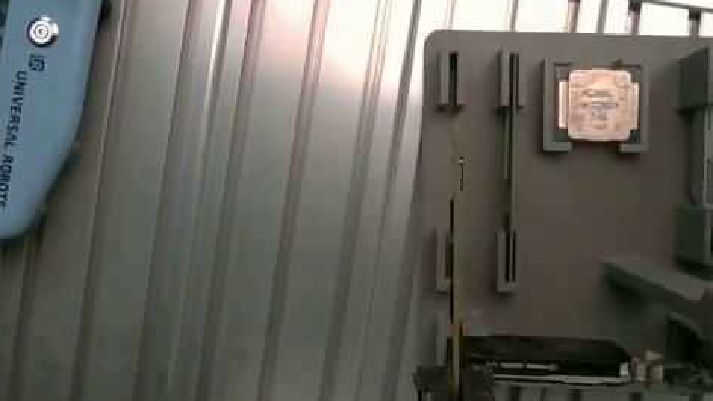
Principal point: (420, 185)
Operator: xyz of the processor chip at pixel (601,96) relative to the camera, in metres, axes x right, y down, z forward.
Robot: (0.110, -0.055, 0.362)
